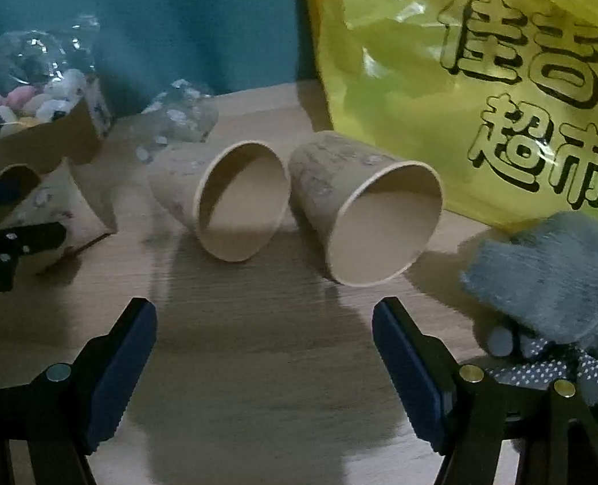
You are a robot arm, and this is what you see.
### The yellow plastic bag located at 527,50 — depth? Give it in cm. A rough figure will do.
16 centimeters

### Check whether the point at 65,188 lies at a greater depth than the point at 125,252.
no

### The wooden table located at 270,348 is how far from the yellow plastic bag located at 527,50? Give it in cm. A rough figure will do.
23 centimeters

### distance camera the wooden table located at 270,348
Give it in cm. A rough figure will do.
18 centimeters

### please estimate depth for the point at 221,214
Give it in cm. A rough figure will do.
23 centimeters

